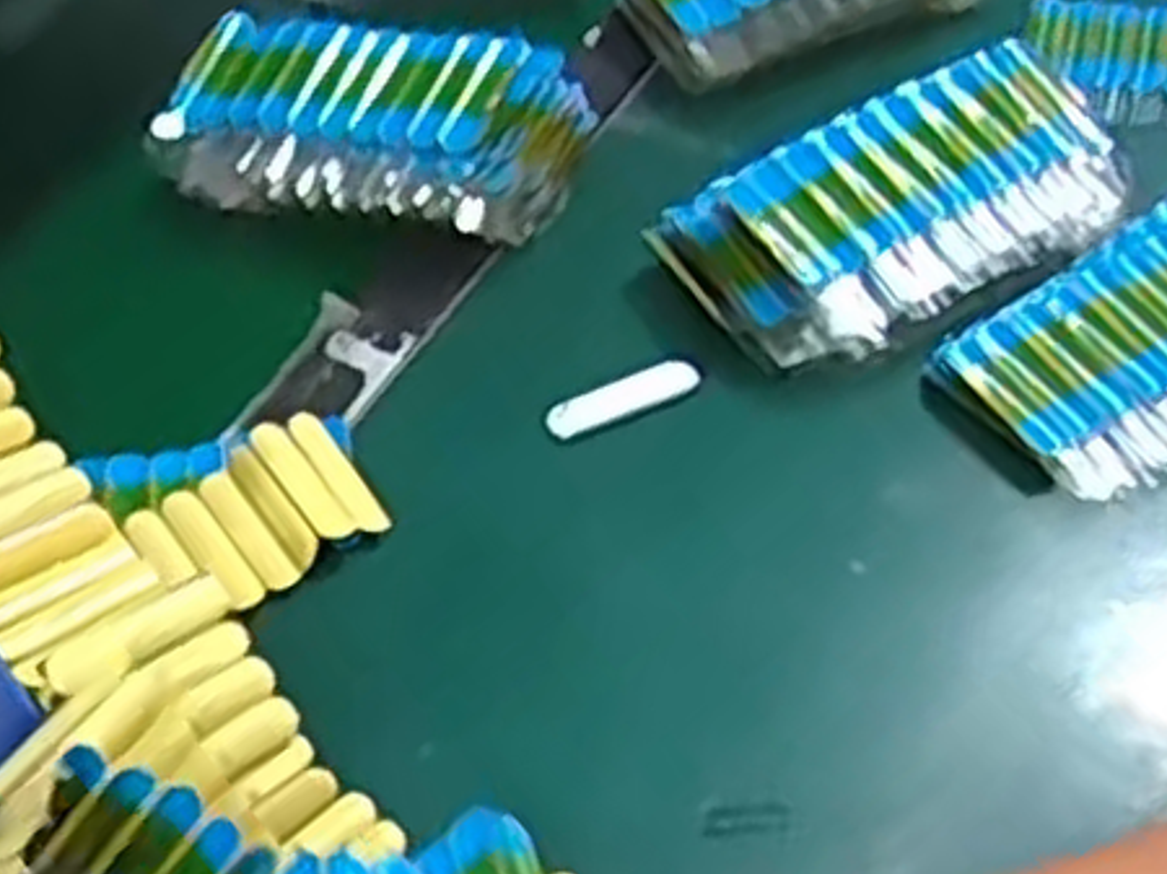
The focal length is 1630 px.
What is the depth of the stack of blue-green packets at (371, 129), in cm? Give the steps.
Opposite edges: (165, 101), (583, 154)
True size: about 18.3 cm
Size in the image = sqrt((583 - 165)^2 + (154 - 101)^2) = 421 px
Depth = focal length * true size / size in the image = 1630 * 18.3 / 421 = 70.9 cm
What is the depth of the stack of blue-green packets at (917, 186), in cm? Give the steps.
Opposite edges: (703, 310), (1094, 114)
True size: about 17.6 cm
Size in the image = sqrt((1094 - 703)^2 + (310 - 114)^2) = 437 px
Depth = focal length * true size / size in the image = 1630 * 17.6 / 437 = 65.6 cm
